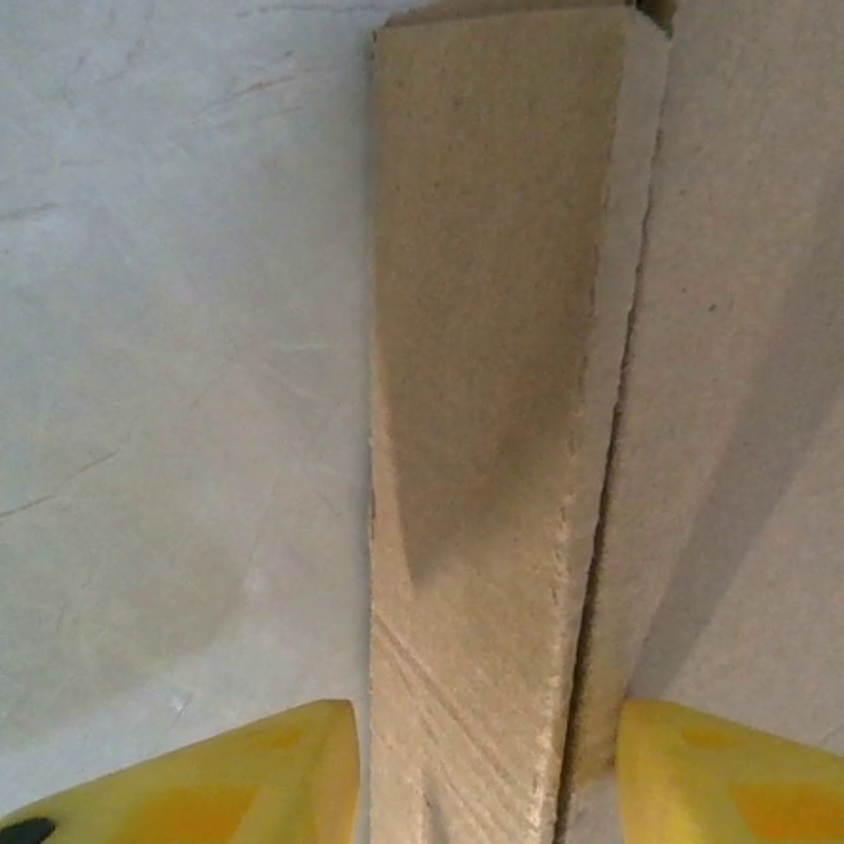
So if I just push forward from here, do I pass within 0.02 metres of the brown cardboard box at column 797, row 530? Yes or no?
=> No
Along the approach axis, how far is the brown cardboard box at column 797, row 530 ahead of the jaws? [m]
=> 0.018 metres
